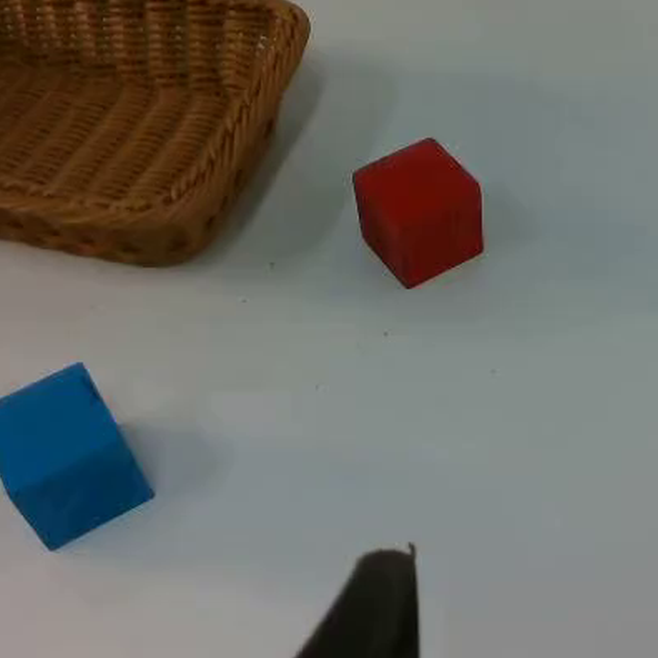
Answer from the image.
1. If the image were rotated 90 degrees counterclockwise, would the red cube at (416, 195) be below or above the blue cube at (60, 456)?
above
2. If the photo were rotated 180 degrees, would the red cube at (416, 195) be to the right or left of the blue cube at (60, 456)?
left
